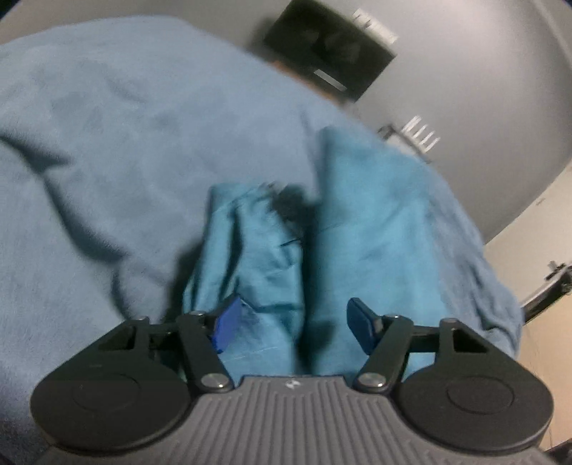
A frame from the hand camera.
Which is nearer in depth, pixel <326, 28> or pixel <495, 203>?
Pixel <326, 28>.

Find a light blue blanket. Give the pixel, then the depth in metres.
<107, 150>, 0.20 m

